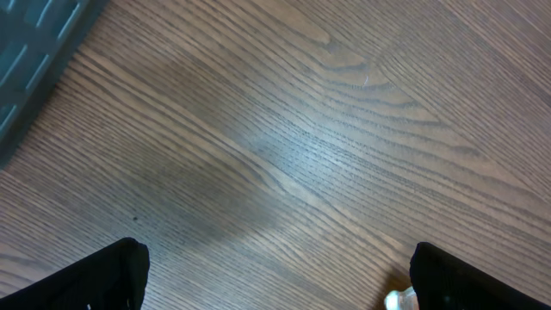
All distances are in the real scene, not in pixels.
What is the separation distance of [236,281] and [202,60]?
189 millimetres

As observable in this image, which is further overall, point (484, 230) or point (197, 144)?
point (484, 230)

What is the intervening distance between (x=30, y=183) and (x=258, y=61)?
20.2 centimetres

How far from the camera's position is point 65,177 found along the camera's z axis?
0.216 metres

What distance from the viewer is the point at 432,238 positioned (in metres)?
0.272

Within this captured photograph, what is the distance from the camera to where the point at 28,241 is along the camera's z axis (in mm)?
215

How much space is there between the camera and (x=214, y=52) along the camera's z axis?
0.748 feet

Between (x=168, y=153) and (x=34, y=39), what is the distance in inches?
4.24

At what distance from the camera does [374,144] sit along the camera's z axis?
0.256 metres

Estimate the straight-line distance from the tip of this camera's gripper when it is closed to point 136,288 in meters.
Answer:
0.048

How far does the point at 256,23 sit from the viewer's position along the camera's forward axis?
0.232m

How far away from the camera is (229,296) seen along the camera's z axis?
9.58 inches

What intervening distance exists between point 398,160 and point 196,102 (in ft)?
0.617

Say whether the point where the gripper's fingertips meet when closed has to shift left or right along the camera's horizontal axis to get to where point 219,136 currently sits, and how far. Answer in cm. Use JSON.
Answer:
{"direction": "left", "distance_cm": 4.6}

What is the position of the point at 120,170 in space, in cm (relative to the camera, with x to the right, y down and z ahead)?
(-12.4, 1.2, 22.2)

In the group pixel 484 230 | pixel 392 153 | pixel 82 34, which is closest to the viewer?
pixel 82 34

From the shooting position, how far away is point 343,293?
260 millimetres

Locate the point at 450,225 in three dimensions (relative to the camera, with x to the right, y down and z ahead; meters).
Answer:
(0.172, 0.068, 0.274)

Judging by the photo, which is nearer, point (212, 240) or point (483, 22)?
point (212, 240)

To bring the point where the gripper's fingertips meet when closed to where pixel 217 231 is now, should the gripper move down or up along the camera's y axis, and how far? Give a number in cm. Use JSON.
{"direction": "down", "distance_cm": 3.0}

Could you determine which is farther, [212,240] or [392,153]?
[392,153]

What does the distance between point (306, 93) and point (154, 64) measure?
0.127 meters

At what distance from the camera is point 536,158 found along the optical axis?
28.6 cm

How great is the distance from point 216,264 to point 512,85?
33.2 cm

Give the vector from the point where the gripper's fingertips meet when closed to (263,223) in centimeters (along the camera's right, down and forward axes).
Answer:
(-1.0, 2.5, 14.8)

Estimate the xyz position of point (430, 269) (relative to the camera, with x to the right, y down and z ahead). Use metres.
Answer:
(0.047, 0.035, 0.084)

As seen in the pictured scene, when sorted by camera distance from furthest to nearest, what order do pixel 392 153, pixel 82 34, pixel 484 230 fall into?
pixel 484 230
pixel 392 153
pixel 82 34
